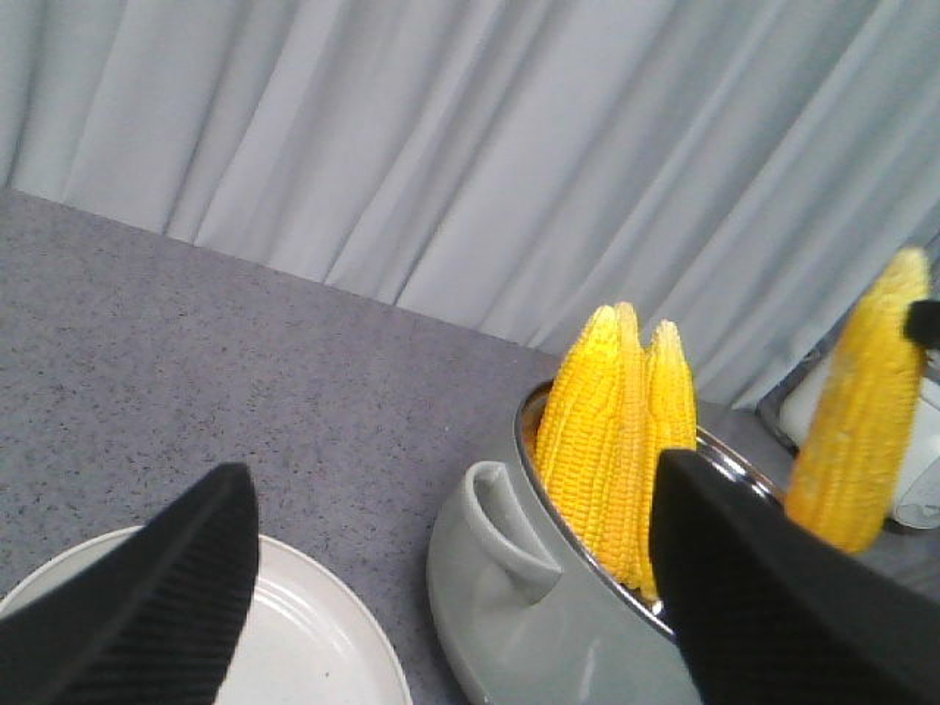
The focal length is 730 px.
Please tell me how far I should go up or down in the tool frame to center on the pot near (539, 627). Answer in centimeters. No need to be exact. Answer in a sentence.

The up/down offset of the pot near (539, 627) from the tool axis, in the gripper frame, is 20 cm down.

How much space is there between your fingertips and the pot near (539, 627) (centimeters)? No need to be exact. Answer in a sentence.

Measured at the fingertips, my distance to the pot near (539, 627) is 27 cm.

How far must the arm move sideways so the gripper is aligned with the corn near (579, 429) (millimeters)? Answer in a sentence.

Laterally, the corn near (579, 429) lies away from the gripper tips by 76 mm right.

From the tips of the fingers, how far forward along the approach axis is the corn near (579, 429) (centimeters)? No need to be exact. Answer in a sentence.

Looking down the gripper's axis, the fingertips are behind the corn near (579, 429) by 26 cm.

